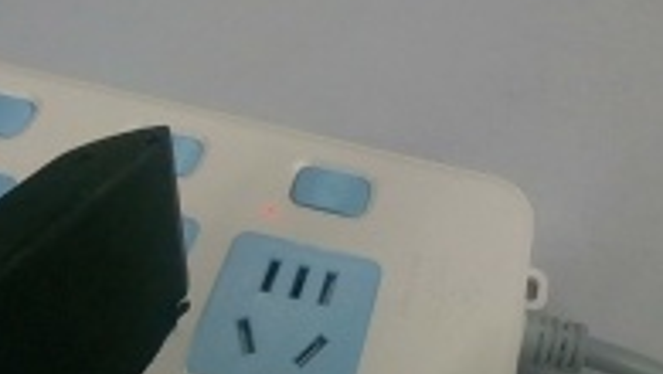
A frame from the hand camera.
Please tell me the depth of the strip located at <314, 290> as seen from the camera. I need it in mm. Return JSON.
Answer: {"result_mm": 172}
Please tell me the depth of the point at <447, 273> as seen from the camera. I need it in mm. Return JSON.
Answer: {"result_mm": 173}
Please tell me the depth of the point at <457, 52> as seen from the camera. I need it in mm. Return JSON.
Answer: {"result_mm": 248}
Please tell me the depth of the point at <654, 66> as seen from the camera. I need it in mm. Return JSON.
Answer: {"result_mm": 246}
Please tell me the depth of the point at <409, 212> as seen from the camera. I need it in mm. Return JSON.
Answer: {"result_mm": 183}
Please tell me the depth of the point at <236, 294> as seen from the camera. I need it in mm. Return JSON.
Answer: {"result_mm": 172}
